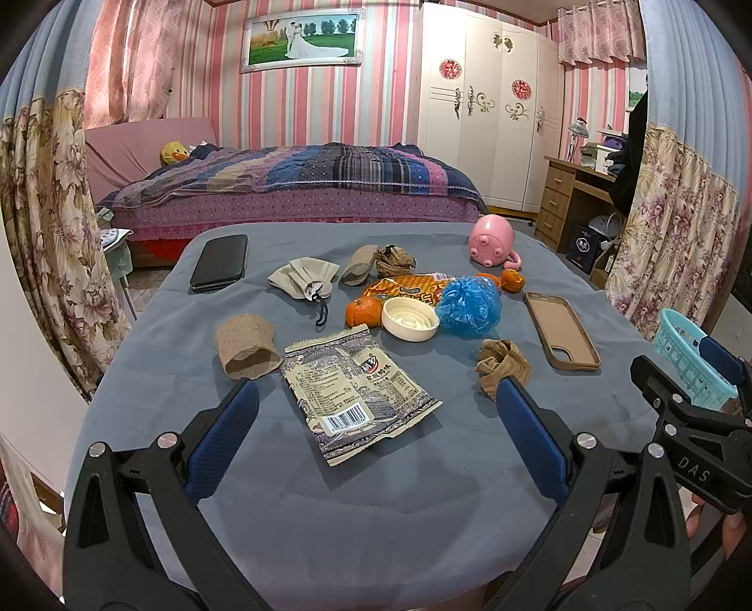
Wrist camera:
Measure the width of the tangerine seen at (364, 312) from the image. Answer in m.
~0.038 m
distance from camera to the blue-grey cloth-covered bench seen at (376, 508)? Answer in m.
~0.152 m
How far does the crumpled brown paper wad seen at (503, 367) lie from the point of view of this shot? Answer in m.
~0.224 m
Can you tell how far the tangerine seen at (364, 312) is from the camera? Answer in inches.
~11.9 in
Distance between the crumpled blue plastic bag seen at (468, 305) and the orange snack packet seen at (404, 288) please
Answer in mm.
~102 mm
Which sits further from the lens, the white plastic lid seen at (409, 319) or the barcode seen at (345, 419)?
The white plastic lid
